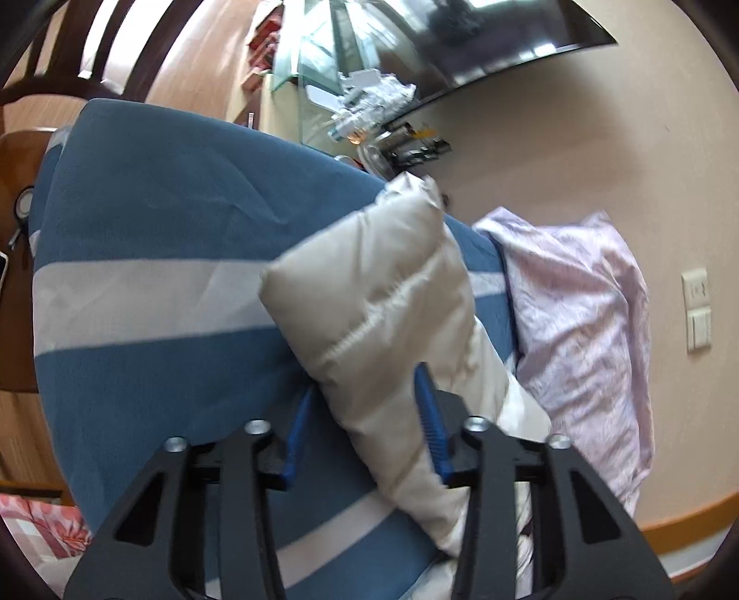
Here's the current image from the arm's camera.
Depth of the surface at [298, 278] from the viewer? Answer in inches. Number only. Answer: 3.7
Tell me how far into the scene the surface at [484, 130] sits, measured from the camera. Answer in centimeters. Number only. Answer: 60.5
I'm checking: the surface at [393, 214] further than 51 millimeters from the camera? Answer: Yes
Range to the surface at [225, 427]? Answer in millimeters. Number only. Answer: 89
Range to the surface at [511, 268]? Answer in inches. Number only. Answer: 15.9
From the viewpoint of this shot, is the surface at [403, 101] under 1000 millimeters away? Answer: Yes
